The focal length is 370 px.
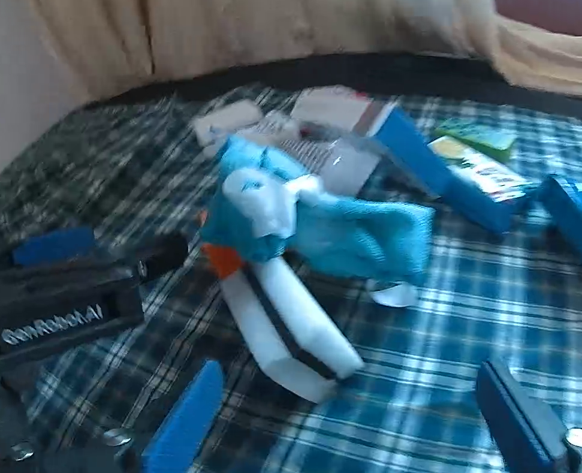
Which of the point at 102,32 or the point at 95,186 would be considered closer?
the point at 95,186

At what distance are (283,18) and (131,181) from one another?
0.281m

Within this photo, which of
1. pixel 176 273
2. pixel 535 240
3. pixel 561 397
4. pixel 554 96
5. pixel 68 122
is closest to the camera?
pixel 561 397

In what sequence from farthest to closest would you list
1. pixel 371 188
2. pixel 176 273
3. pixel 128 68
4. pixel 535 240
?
1. pixel 128 68
2. pixel 371 188
3. pixel 176 273
4. pixel 535 240

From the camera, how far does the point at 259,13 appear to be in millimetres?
413

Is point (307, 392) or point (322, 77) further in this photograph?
point (322, 77)

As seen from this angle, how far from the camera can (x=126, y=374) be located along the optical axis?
0.174 meters

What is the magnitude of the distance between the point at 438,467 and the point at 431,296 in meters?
0.086

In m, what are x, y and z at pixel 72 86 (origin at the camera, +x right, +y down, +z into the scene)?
(-0.343, -0.231, 0.463)

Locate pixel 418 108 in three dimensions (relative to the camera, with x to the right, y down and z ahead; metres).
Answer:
(0.121, -0.128, 0.331)

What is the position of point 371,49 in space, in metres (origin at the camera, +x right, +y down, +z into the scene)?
(0.095, -0.242, 0.423)

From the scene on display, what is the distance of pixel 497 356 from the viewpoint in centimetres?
14.0

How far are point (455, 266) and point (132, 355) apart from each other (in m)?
0.183

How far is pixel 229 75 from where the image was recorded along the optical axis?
47.9 centimetres

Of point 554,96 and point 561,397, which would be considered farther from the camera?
point 554,96

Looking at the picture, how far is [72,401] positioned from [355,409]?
0.507 feet

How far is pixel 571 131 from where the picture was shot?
0.269m

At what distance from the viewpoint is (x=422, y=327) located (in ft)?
0.529

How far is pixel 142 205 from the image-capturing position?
287 millimetres

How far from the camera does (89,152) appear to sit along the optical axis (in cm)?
40.6

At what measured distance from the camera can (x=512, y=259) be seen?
178 mm
